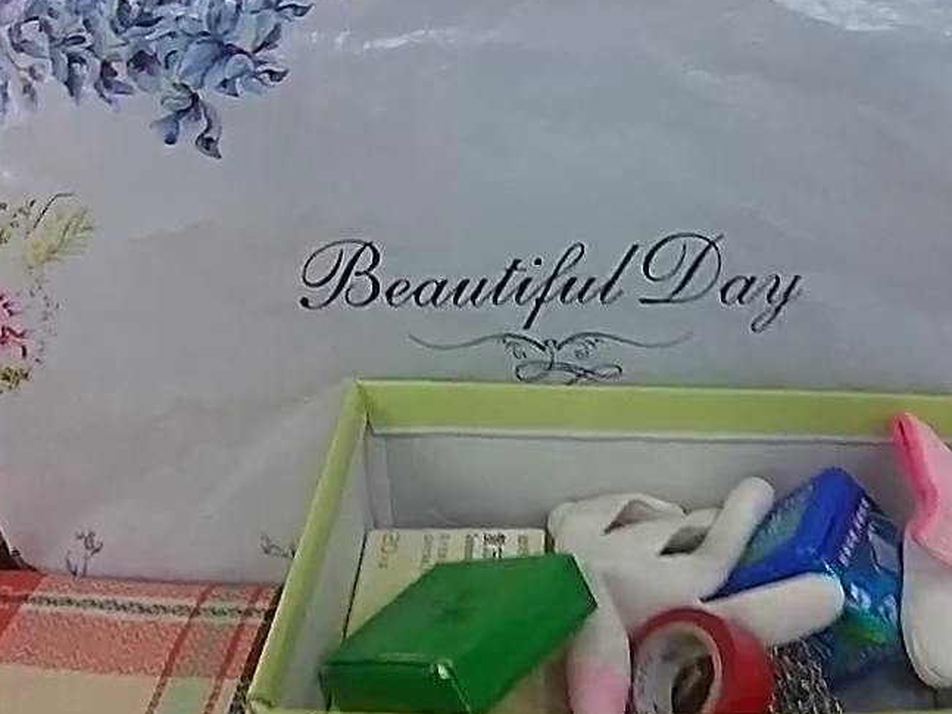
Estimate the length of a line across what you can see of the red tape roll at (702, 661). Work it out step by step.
Physical size ≈ 4.4 cm
Edge pixels: (634, 664), (774, 664)
Size in pixels = 774 − 634 = 140 px
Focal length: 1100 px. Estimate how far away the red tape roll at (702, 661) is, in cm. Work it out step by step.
Depth = focal length × physical size ÷ size in pixels = 1100 × 4.4 ÷ 140 = 34.6 cm
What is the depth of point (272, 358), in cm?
38.0
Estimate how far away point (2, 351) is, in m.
0.37
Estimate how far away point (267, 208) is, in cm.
34.8
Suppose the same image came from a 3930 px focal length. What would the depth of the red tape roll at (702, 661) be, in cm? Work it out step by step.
Depth = focal length × physical size ÷ size in pixels = 3930 × 4.4 ÷ 140 = 123.5 cm
